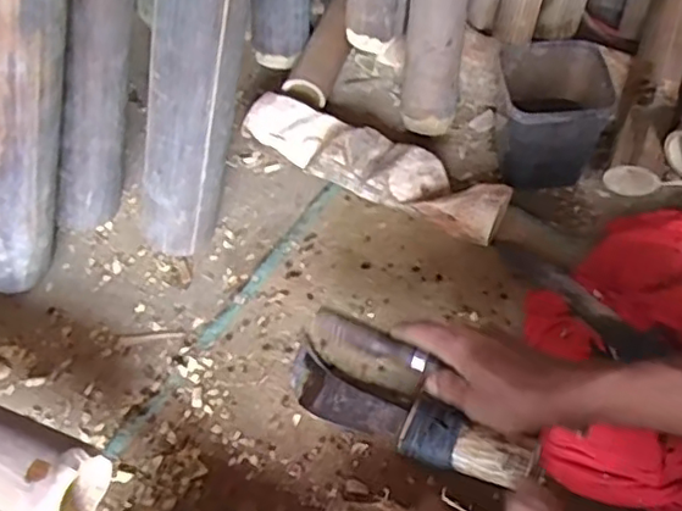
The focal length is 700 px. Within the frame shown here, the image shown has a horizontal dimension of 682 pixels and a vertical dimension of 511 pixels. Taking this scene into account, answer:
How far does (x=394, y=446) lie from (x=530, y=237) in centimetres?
26.4

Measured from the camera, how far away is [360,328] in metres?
0.606

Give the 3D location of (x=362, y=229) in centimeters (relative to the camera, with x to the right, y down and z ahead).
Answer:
(2.3, -2.7, 74.5)

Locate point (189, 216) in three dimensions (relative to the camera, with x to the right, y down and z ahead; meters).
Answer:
(-0.146, -0.038, 0.696)

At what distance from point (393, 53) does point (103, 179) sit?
1.170 feet

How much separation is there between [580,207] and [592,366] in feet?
1.035

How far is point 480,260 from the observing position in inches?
28.21

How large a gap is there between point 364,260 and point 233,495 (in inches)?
10.25

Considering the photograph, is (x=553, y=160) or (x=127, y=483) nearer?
(x=127, y=483)

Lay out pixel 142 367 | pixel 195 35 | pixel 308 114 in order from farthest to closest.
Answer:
pixel 308 114, pixel 142 367, pixel 195 35

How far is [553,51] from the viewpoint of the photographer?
726mm

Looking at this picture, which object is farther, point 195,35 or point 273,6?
point 273,6

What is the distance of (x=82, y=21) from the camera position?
0.573m

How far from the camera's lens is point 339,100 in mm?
859

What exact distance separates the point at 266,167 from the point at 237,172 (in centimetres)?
3.4

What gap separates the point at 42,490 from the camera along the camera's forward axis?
51.2 centimetres

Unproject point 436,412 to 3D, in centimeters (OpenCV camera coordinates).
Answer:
(8.0, 13.2, 58.7)

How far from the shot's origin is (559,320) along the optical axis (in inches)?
24.99

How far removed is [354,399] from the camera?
63.1cm

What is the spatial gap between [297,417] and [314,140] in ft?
1.012

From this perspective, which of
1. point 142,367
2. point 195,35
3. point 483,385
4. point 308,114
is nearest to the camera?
point 483,385

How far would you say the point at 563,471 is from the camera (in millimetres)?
584

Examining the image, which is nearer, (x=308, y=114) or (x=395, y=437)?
(x=395, y=437)
